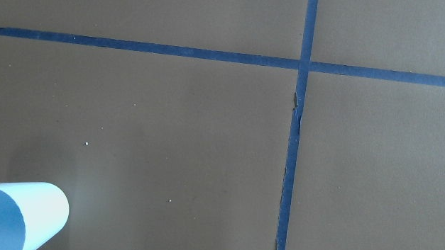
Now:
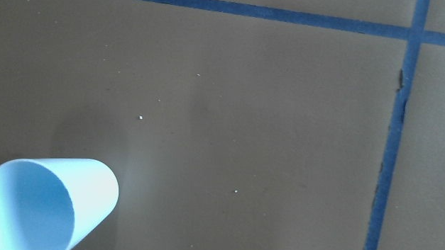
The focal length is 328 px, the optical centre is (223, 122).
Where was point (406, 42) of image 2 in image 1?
[297, 71]
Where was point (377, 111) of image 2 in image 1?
[279, 127]
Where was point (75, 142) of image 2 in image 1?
[29, 168]
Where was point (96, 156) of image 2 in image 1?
[48, 180]
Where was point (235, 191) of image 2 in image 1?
[169, 200]
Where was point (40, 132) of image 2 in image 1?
out of view
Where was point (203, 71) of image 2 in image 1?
[138, 102]
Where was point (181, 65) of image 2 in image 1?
[119, 97]
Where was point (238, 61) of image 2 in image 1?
[167, 92]
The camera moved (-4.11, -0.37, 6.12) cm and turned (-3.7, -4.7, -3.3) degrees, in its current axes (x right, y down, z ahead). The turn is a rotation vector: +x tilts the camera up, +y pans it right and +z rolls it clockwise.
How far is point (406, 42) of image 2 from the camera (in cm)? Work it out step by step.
Same point in image 1: (297, 71)
Lens distortion: small
With the camera's turn undone = (297, 71) rotated by (3.7, 4.7, 3.3) degrees = (331, 53)
Parallax in x = 331 − 406 = -75 px
Pixels from centre = 331 − 223 = 108 px
Depth = (focal length × move right − pixels from centre × move ahead) ÷ parallax = (328 × (-4.11) − 108 × 6.12) ÷ (-75) = (-1348.08 − 660.96) ÷ (-75) = -2009.04 ÷ (-75) = 26.8 cm
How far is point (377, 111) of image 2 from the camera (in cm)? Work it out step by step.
Same point in image 1: (279, 127)
Lens distortion: small
With the camera's turn undone = (279, 127) rotated by (3.7, 4.7, 3.3) degrees = (307, 110)
Parallax in x = 307 − 377 = -70 px
Pixels from centre = 307 − 223 = 84 px
Depth = (focal length × move right − pixels from centre × move ahead) ÷ parallax = (328 × (-4.11) − 84 × 6.12) ÷ (-70) = (-1348.08 − 514.08) ÷ (-70) = -1862.16 ÷ (-70) = 26.6 cm
